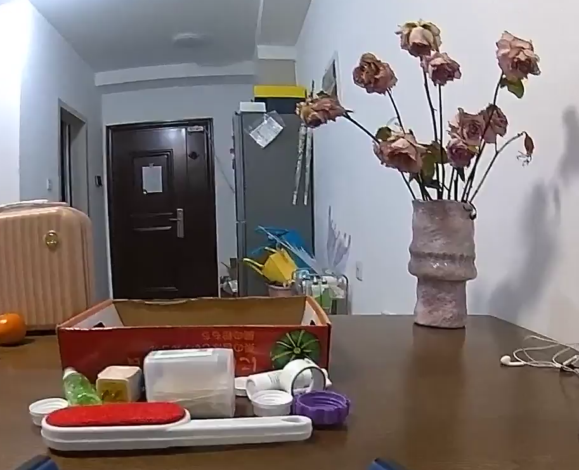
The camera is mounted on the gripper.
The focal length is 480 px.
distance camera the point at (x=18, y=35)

Approximately 9.0 feet

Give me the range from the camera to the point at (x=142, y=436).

Approximately 1.1 feet

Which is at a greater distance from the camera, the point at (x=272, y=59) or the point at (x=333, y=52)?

The point at (x=272, y=59)

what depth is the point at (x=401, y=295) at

Approximately 5.6 feet

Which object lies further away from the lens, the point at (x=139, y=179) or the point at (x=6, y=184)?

The point at (x=139, y=179)

